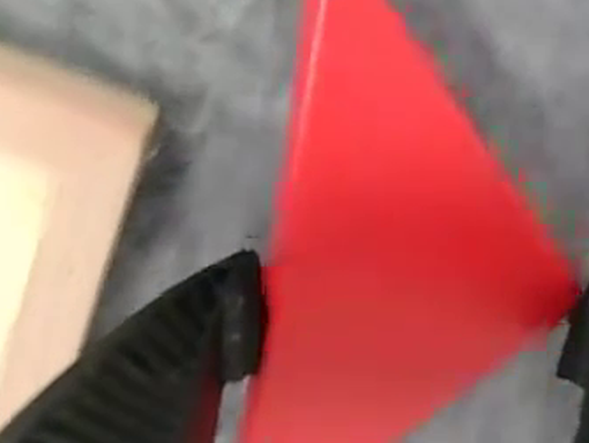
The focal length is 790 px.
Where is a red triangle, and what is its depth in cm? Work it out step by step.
Position in the image: (413, 272)
Edges: (274, 233), (572, 277)
Apparent span = √((572 − 274)² + (277 − 233)²) = 301 px
Physical span ≈ 4.4 cm
Depth = focal length × physical span ÷ apparent span = 790 × 4.4 ÷ 301 = 11.5 cm
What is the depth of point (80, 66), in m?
0.109
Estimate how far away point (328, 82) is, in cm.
10.1
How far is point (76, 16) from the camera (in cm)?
10.6
